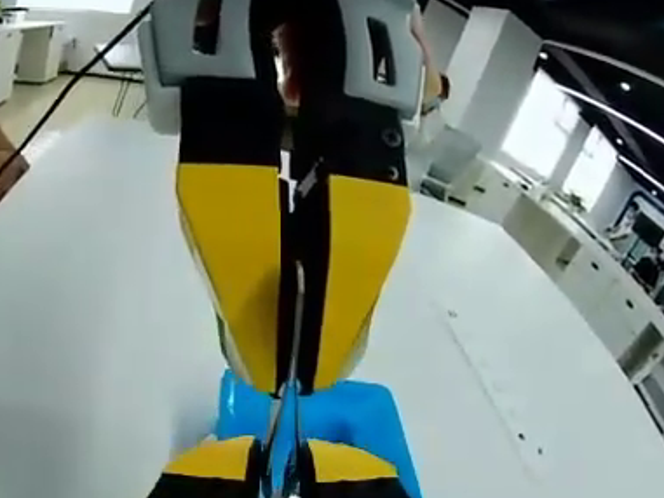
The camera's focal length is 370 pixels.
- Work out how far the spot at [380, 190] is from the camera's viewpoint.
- 0.081 meters
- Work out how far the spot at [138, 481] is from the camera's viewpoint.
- 0.164 meters
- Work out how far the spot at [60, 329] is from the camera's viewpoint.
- 0.220 meters
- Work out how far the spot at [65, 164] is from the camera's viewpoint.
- 0.409 meters
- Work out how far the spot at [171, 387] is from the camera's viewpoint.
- 0.232 meters
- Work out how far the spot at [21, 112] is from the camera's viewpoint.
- 2.101 meters
